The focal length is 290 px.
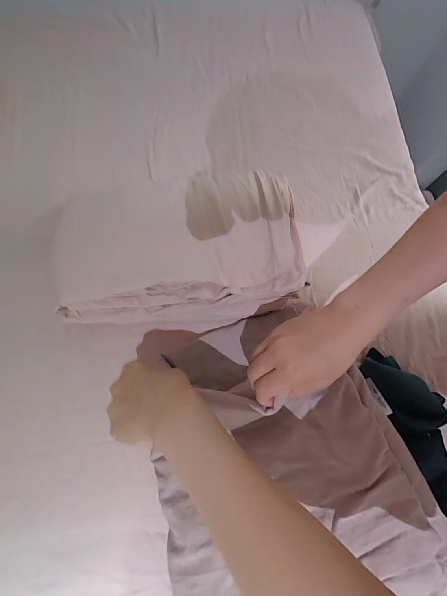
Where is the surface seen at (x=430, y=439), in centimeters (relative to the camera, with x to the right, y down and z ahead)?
(26.6, 18.1, 37.6)

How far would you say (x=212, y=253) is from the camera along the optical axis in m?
0.417

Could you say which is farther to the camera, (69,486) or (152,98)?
(152,98)

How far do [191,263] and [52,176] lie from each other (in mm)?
330

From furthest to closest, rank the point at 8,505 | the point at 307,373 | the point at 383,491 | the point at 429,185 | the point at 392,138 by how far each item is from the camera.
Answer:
the point at 429,185
the point at 392,138
the point at 8,505
the point at 383,491
the point at 307,373

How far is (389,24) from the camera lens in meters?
0.787

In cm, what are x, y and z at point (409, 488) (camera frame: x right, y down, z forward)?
(20.0, 20.6, 31.6)

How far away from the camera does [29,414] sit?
0.416 meters

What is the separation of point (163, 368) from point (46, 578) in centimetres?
32.6

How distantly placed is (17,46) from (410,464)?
3.219 ft

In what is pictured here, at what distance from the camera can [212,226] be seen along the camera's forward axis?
1.383ft

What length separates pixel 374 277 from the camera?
0.983ft

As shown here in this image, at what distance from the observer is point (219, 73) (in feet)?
2.134

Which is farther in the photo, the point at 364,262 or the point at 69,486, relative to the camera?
the point at 364,262

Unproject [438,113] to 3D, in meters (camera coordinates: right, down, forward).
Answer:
(0.615, -0.528, 0.837)

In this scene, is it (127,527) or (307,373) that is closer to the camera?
(307,373)

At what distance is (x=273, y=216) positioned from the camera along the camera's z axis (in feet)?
1.399

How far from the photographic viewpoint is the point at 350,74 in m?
0.817

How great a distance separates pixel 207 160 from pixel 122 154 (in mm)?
190

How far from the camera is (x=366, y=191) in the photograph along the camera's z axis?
551 millimetres

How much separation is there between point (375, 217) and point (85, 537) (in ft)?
2.159

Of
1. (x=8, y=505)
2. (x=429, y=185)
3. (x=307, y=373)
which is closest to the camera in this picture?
(x=307, y=373)

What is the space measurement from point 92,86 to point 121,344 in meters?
0.507
